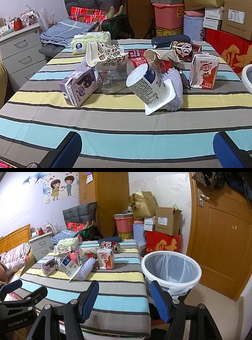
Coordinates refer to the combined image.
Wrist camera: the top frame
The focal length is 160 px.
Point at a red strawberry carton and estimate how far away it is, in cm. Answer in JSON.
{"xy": [204, 72], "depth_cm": 30.5}
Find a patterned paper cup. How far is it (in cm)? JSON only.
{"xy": [103, 55], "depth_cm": 32.9}
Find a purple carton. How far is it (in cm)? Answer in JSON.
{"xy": [79, 86], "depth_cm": 27.1}
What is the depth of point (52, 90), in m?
0.32
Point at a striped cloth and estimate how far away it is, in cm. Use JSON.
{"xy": [124, 133], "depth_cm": 22.7}
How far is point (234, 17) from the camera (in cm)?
83.3
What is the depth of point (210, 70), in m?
0.30
